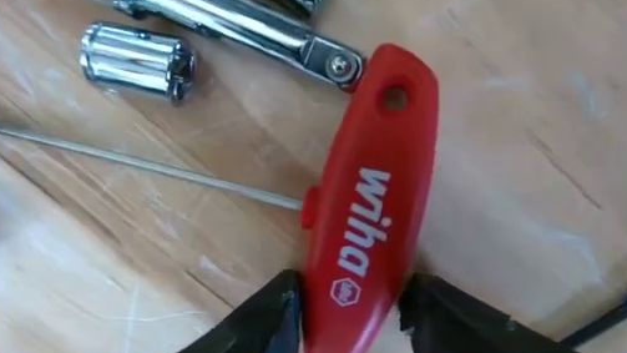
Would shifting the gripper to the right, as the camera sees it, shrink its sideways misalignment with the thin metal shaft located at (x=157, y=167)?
No.
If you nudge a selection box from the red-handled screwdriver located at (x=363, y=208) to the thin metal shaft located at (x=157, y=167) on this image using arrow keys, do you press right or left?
Left.
